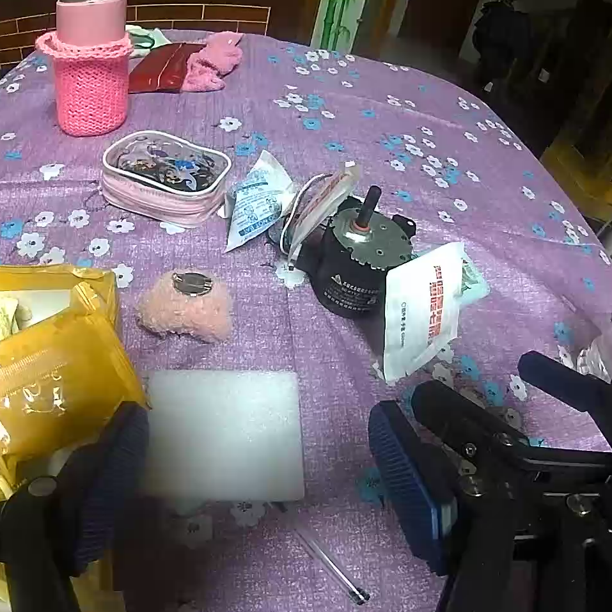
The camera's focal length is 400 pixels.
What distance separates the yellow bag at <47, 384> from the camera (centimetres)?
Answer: roughly 13.6 cm
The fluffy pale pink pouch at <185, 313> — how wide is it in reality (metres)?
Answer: roughly 0.055 m
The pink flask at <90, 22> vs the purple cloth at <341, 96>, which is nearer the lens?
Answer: the pink flask
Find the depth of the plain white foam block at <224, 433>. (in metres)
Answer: roughly 0.182 m
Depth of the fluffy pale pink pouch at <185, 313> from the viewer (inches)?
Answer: roughly 8.7 in
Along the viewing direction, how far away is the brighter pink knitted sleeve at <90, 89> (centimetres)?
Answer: roughly 30.6 cm
